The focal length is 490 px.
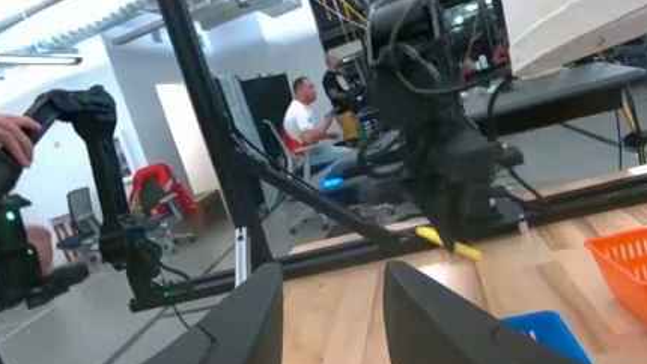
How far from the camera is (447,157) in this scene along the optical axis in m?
0.51

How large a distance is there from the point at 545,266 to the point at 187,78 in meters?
0.57

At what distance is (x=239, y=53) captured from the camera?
4924 mm

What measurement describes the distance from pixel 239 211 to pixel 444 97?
1.370 ft

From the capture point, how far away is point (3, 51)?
430.5cm

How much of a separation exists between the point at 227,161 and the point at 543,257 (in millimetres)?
477

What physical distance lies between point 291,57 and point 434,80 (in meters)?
4.61

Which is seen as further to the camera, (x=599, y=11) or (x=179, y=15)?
(x=179, y=15)

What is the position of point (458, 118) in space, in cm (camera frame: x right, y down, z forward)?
(14.2, -6.8, 53.4)

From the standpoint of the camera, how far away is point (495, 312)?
530 millimetres

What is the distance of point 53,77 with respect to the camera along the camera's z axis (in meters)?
4.57

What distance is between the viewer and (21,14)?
13.627 ft

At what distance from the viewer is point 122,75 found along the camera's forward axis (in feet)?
16.06

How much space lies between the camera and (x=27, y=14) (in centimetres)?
420.2

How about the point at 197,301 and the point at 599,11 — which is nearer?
the point at 599,11

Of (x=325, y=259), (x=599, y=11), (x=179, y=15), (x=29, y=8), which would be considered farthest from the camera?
(x=29, y=8)

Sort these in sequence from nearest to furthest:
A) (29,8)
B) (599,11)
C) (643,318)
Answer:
(599,11) < (643,318) < (29,8)

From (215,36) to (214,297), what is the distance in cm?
449.2

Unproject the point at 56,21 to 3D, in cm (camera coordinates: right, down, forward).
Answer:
(-243.4, -146.0, 431.7)

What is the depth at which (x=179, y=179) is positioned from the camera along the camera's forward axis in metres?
5.18

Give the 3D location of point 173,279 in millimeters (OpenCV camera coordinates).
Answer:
(-285, 184, 903)

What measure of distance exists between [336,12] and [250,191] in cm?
436.5

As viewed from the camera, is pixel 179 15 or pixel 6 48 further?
pixel 6 48
